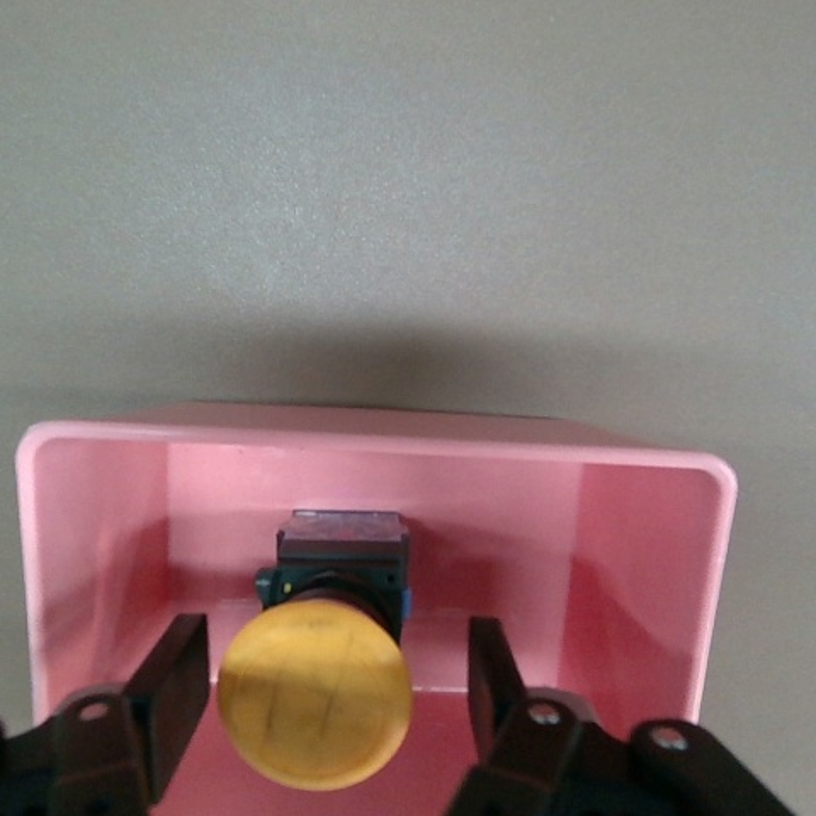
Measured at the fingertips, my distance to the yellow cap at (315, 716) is 38 mm.
